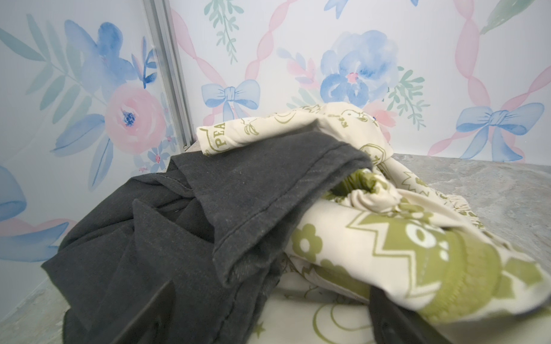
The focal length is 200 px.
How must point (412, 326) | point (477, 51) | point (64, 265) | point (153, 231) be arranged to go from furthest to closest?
1. point (477, 51)
2. point (64, 265)
3. point (153, 231)
4. point (412, 326)

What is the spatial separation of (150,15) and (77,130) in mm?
255

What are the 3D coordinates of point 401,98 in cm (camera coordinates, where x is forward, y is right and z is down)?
(43.1, 26.4, -14.4)

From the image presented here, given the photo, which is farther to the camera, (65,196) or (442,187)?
(442,187)

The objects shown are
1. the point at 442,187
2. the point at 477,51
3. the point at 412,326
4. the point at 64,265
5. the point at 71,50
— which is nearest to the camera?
the point at 412,326

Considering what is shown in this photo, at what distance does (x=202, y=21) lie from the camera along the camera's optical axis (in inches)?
16.18

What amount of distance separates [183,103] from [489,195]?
614 mm

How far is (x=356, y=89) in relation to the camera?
17.13 inches

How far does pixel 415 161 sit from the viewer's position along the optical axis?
0.424 metres

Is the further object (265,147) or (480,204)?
(480,204)

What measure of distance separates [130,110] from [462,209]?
21.73 inches

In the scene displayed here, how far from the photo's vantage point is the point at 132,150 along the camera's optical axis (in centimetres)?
37.9

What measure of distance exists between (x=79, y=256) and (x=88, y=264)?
0.92 inches

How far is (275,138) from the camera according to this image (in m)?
0.193

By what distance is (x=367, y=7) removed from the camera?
0.370 meters

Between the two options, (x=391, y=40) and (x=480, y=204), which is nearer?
(x=480, y=204)

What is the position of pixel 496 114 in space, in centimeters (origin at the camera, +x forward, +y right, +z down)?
(42.3, 45.1, -11.0)

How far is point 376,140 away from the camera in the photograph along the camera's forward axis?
0.666 feet

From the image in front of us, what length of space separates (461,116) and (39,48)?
69.7 cm

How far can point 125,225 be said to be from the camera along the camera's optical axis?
0.628 ft

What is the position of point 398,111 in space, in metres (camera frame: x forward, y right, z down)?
(0.443, 0.266, -0.122)

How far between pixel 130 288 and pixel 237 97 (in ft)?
1.371

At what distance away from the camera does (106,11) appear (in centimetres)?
31.3
